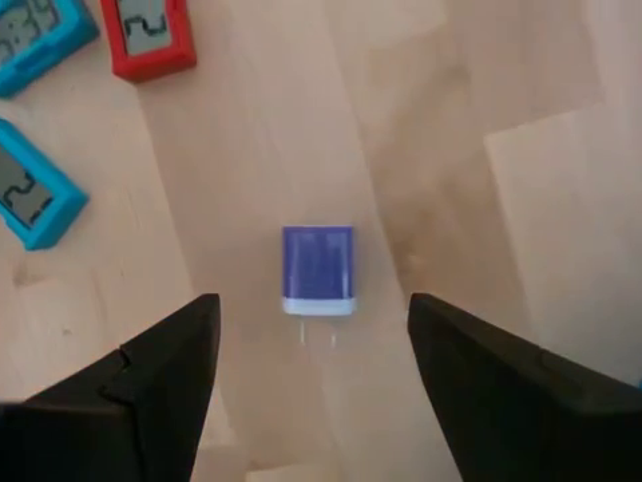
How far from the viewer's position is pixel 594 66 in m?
0.177

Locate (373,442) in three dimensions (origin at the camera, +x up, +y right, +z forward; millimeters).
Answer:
(-89, 23, 196)

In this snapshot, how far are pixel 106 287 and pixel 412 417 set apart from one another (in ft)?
0.504

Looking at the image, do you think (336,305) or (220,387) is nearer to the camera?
(336,305)

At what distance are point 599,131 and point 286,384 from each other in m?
0.165

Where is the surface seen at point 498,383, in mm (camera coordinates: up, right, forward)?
(-23, 29, 74)

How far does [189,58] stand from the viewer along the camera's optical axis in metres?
0.182

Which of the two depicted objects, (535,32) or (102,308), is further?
(102,308)

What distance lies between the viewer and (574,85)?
178 mm

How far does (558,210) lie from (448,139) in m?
0.051

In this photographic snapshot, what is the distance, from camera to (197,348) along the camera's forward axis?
81 mm

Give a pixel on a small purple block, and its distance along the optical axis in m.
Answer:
(318, 265), 0.171 m

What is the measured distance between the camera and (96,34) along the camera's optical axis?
19.2cm

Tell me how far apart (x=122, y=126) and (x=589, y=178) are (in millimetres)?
201

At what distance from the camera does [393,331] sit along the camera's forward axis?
0.191 m

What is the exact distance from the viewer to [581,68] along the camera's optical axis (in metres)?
0.177

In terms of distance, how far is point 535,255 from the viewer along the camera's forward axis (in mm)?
184
